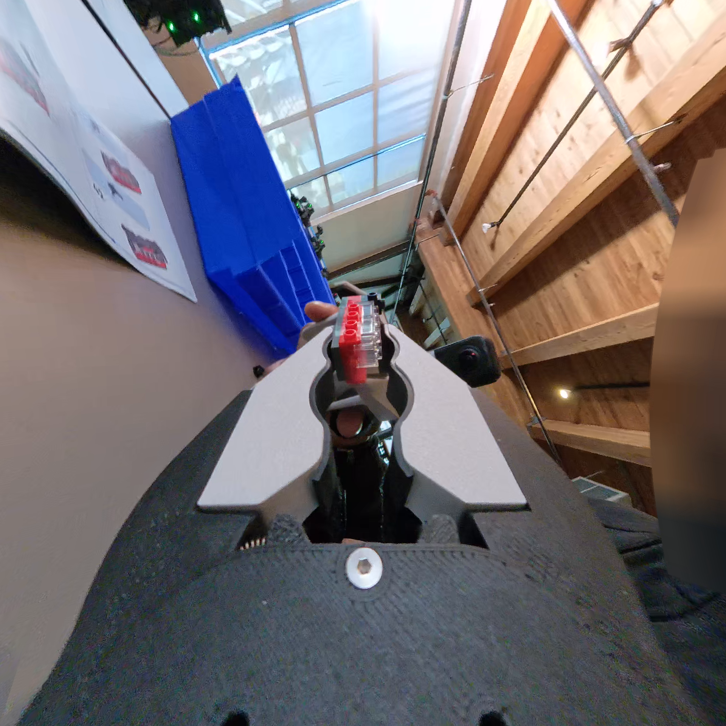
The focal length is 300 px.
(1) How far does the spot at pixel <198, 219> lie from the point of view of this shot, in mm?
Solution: That's 320 mm.
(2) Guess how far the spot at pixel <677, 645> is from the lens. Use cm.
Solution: Roughly 19.2 cm.
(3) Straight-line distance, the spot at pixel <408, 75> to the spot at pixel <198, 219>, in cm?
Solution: Around 377.8 cm.
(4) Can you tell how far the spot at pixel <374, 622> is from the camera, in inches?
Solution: That's 1.7 in.
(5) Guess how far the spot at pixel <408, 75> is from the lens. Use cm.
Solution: Approximately 295.2 cm.
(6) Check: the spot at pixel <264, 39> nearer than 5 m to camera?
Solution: Yep
